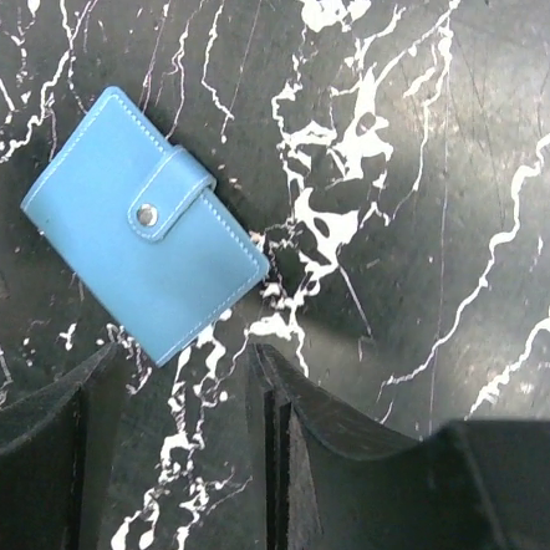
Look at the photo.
Looking at the small blue bi-fold card holder, how wide is it? -> around 10.3 cm
Can you tell how far the small blue bi-fold card holder is from the camera? -> around 21.1 cm
